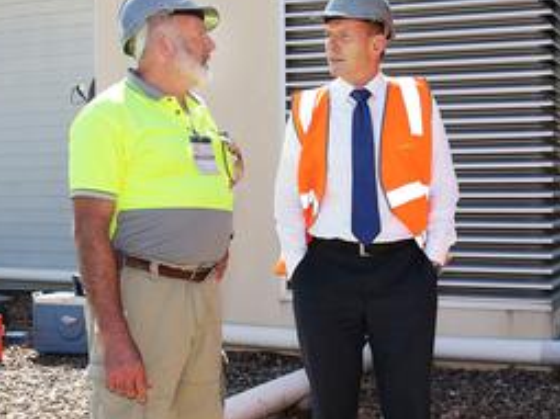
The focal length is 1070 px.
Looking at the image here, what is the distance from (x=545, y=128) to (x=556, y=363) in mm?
1373

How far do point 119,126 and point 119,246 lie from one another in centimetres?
33

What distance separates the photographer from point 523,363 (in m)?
6.20

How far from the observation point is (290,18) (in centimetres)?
673

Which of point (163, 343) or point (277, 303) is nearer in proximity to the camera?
point (163, 343)

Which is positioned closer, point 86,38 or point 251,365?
point 251,365

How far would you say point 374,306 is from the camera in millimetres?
3276

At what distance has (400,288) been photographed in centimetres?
326

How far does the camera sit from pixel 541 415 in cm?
533

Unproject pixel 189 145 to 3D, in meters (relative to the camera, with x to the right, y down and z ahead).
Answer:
(-0.25, -0.17, 2.95)

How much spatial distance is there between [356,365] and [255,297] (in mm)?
3517

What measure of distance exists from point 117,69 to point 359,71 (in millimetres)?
3981

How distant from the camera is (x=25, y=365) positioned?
746 centimetres

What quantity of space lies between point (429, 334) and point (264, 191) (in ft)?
11.7

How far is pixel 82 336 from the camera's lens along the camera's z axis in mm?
7725

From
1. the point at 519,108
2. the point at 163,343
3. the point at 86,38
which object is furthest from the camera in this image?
the point at 86,38

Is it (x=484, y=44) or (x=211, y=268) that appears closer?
(x=211, y=268)

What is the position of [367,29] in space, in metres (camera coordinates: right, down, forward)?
(0.27, -0.56, 3.37)

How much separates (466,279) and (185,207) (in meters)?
3.81

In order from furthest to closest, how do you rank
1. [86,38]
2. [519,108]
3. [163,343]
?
[86,38] > [519,108] > [163,343]

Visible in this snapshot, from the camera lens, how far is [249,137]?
6.84 meters

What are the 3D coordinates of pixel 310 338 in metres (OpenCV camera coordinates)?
(0.10, 0.40, 3.33)

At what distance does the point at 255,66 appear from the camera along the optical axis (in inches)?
269
